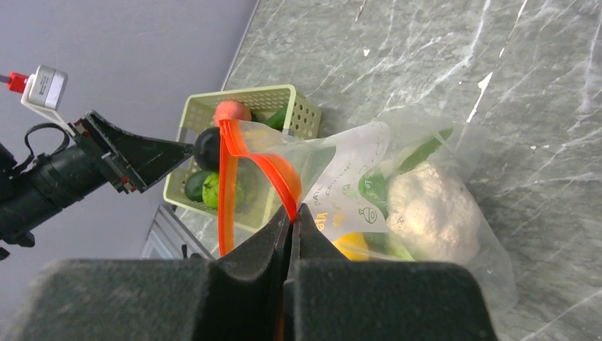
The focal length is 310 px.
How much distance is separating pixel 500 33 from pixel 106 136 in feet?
1.49

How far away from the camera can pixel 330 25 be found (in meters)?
0.52

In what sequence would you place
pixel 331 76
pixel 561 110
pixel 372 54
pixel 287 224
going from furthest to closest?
1. pixel 331 76
2. pixel 372 54
3. pixel 561 110
4. pixel 287 224

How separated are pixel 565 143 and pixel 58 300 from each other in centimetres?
38.6

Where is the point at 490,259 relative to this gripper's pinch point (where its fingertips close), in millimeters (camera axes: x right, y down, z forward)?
(187, 71, 153)

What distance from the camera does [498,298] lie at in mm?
299

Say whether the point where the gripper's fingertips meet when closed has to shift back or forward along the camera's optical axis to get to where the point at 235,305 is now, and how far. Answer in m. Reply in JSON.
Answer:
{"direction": "back", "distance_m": 0.106}

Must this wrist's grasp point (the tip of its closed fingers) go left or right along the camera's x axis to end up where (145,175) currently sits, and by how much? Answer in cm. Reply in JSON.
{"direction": "left", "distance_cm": 18.3}

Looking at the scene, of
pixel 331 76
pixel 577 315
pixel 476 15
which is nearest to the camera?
pixel 577 315

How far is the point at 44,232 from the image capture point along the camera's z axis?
23.79 inches

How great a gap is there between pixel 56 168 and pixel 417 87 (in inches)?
17.26

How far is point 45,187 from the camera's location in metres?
0.33

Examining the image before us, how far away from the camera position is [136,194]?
703 millimetres

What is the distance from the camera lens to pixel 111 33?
1.840ft

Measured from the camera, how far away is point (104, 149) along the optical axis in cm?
34.3

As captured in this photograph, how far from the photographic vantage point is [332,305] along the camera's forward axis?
0.03 m

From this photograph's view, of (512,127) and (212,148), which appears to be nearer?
(512,127)

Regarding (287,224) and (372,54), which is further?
(372,54)

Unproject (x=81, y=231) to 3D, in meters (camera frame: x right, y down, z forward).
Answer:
(-0.480, 0.134, 0.649)

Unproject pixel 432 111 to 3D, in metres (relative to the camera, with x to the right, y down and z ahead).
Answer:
(0.158, -0.072, 0.384)

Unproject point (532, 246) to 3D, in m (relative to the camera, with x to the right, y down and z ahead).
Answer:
(0.220, 0.075, 0.296)

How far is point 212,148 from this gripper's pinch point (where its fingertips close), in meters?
0.36

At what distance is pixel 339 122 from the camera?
47.0 centimetres

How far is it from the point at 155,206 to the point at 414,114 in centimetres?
63.5

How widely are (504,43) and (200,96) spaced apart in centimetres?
48.3

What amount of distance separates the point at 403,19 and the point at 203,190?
0.42 meters

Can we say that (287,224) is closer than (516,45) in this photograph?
Yes
